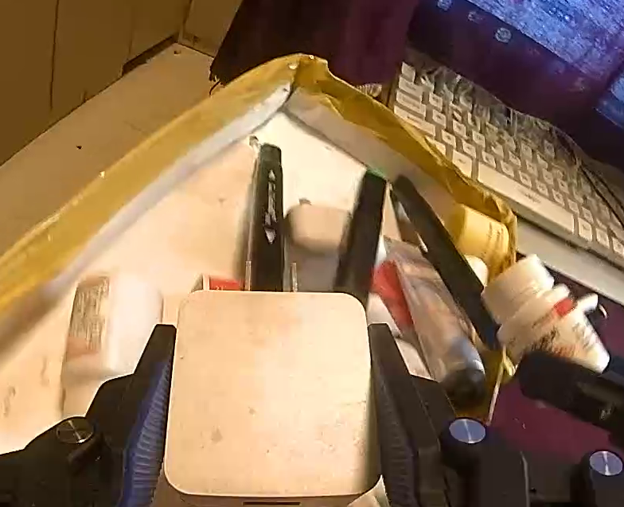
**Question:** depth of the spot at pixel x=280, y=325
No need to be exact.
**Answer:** 11 cm

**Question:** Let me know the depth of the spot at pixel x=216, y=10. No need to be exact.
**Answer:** 159 cm

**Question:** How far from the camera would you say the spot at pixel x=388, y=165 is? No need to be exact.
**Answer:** 32 cm

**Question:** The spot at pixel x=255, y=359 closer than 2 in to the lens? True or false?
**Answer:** false

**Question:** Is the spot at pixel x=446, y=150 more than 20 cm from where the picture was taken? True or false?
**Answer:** true

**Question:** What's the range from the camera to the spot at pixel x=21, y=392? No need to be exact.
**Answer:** 15 cm

